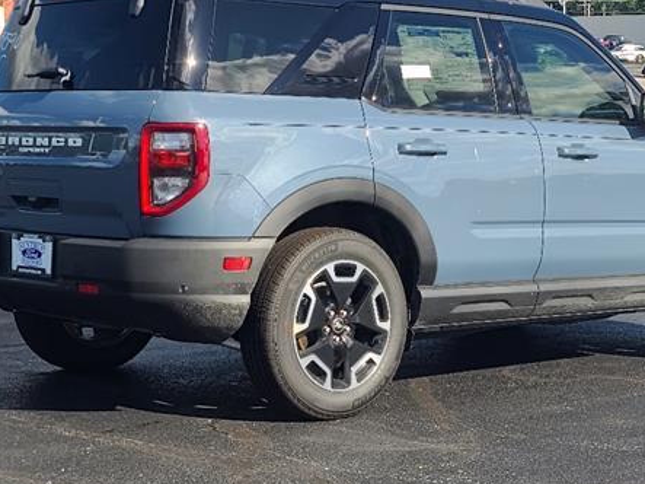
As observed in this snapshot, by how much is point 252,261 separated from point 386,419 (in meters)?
1.03

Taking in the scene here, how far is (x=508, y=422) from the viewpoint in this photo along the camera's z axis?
547cm

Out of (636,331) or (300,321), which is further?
(636,331)

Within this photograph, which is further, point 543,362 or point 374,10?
point 543,362

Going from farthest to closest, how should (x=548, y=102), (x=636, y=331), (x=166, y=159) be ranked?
(x=636, y=331)
(x=548, y=102)
(x=166, y=159)

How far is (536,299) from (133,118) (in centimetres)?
222

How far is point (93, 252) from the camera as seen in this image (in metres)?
5.04

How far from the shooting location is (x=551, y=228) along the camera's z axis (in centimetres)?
598

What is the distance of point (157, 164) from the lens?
4910mm

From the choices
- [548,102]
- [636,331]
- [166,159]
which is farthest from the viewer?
[636,331]

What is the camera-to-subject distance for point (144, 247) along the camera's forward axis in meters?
4.92

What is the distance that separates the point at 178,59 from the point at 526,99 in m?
1.86

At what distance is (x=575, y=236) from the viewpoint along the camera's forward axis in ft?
19.9

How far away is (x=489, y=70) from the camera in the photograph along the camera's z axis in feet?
19.5

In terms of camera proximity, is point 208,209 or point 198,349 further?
point 198,349

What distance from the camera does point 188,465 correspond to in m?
4.82

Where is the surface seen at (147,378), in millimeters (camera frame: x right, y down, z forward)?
(-909, 709, 6419)

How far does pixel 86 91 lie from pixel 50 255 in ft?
2.36

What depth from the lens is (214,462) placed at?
485 centimetres

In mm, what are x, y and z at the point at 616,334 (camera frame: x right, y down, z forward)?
(1884, 593, 7782)

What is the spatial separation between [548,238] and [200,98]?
1968 mm

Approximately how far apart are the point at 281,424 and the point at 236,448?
1.23ft

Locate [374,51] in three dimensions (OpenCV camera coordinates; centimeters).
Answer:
(24, -87, 556)
